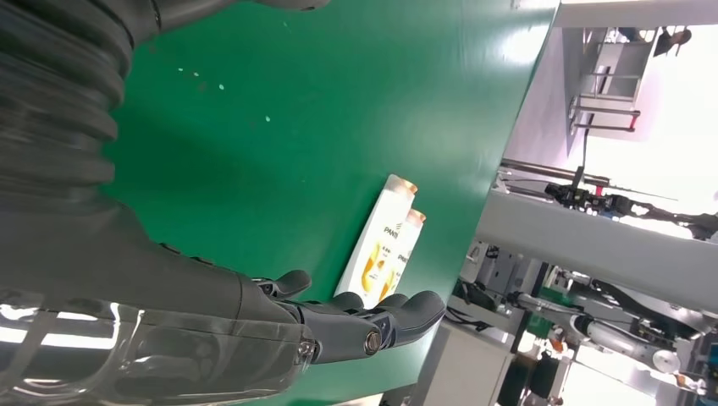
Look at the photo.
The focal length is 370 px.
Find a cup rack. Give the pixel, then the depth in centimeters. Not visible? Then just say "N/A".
N/A

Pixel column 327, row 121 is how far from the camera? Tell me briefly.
The camera is 36.1 centimeters from pixel column 327, row 121.

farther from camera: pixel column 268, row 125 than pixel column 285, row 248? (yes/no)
No.

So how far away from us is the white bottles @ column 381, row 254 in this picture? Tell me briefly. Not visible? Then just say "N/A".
Looks like 45.2 centimeters.

